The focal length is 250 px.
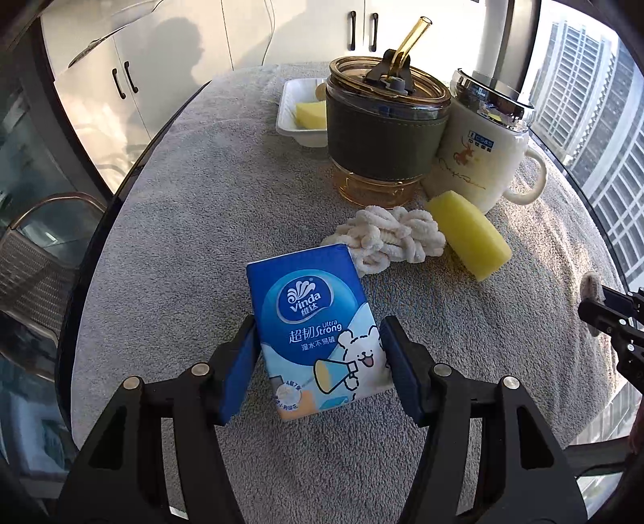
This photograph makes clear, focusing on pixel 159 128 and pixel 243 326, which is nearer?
pixel 243 326

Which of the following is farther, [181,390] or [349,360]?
[349,360]

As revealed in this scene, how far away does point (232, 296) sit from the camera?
166 mm

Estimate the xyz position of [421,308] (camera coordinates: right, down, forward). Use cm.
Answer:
(6.9, 3.4, 15.8)

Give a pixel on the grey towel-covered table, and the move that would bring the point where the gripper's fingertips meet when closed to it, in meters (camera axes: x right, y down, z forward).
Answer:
[193,226], offset (-0.113, -0.063, 0.071)

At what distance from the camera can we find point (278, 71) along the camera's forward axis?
1.458 feet

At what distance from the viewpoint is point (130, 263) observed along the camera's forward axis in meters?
0.184

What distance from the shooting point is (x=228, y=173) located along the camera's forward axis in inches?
9.38

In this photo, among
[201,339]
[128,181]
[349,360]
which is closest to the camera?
[349,360]

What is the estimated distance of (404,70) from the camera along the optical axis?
14.0 centimetres

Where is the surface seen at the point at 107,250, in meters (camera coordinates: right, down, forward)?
(-0.225, -0.008, 0.192)

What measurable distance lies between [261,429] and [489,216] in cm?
26.1

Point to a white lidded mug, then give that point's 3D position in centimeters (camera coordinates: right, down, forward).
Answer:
(479, 149), at (11.7, -8.0, 14.2)

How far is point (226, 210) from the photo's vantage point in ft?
0.690

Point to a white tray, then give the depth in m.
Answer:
(288, 117), 0.255 m

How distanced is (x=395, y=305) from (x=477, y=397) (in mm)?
101

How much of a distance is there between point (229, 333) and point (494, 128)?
234mm

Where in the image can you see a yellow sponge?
(467, 234)

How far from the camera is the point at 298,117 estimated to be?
0.270 m

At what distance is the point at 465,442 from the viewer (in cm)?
4.2

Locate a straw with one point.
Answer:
[410,45]

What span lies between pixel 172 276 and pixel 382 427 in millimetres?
187

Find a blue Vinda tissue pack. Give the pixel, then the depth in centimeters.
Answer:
(318,327), 9.8 centimeters
